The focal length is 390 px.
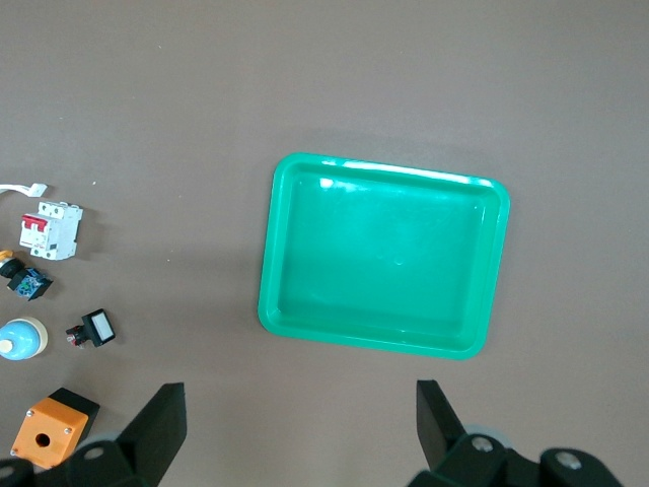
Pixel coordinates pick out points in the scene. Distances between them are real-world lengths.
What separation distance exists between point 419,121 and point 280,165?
20.8 cm

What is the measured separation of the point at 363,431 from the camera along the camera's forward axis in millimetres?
610

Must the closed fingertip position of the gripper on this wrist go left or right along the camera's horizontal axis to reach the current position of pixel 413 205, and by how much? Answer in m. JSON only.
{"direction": "right", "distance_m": 0.136}

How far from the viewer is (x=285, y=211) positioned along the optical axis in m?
0.568

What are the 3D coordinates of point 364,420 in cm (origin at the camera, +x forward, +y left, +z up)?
(60.8, -5.8, -27.3)

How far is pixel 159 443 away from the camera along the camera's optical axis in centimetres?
12.5

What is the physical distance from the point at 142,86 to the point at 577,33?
62.0 centimetres

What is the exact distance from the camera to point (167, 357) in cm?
60.7

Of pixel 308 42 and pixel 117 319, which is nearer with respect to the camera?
pixel 308 42

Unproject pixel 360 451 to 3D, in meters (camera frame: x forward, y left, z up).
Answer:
(0.614, -0.053, -0.326)

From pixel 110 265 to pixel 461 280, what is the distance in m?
0.532

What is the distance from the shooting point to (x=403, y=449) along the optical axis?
0.612 m

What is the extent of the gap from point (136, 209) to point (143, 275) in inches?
3.94

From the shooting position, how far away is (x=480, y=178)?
0.542 meters

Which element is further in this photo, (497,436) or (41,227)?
(497,436)

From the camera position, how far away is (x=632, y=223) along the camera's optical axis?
1.857ft

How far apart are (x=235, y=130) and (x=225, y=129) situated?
0.59 inches

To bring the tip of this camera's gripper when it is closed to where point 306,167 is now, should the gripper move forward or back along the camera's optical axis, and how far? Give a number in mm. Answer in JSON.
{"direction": "forward", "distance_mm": 395}

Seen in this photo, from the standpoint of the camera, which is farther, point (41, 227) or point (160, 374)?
point (160, 374)

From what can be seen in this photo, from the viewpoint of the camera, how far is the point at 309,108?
0.562 m

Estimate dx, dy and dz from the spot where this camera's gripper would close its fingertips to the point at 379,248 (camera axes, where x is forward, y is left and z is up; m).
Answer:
(0.417, -0.089, 0.055)

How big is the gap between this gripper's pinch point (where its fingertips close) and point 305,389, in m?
0.472

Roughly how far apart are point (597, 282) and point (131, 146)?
0.719 metres

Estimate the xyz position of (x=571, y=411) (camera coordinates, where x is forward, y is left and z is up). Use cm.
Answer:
(59.8, -37.6, -25.6)

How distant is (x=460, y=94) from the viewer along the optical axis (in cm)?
55.4
